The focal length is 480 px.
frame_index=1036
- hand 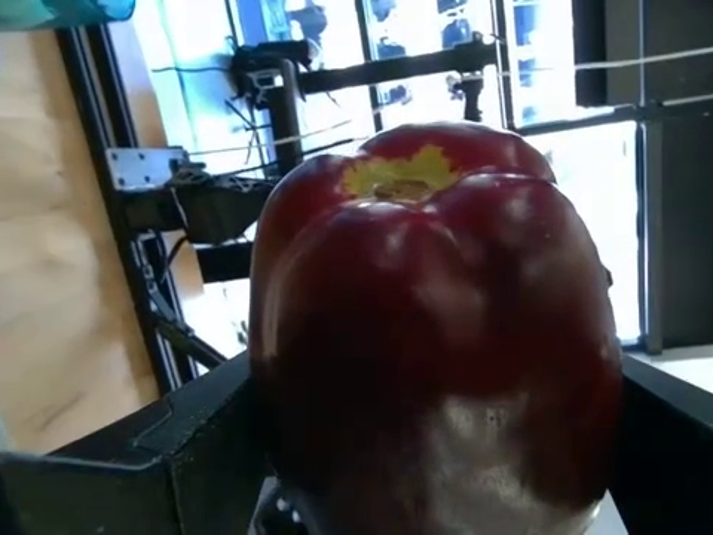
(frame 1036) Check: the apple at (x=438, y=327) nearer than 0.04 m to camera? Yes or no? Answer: No
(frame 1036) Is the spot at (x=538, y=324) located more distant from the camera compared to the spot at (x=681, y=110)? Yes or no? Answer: No
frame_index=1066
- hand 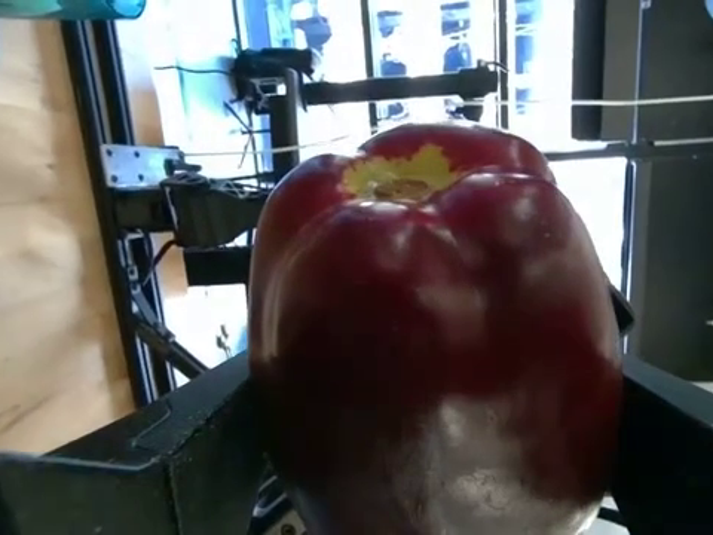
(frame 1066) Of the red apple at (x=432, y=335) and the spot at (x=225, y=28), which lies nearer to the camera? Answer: The red apple at (x=432, y=335)
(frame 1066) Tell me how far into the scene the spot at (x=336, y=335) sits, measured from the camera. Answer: 0.071 m
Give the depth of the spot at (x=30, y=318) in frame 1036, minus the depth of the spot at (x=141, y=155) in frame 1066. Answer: -0.170 m
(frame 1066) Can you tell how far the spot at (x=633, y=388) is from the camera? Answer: 0.079 m
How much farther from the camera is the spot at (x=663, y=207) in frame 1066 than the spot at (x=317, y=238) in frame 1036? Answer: 2.995 m
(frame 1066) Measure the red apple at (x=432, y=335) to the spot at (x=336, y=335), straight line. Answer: 0.014 m
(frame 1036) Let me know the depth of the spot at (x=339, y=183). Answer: 0.087 m
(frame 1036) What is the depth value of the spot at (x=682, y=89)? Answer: 2.872 m
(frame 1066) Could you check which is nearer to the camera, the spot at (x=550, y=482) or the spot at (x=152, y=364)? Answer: The spot at (x=550, y=482)
